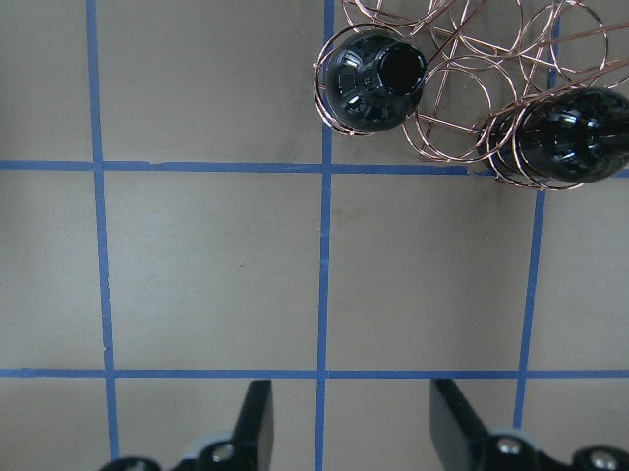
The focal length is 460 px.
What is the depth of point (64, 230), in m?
0.500
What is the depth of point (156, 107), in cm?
48.1
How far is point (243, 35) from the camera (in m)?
0.470
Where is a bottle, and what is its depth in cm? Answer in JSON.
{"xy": [374, 73], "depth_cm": 24.0}
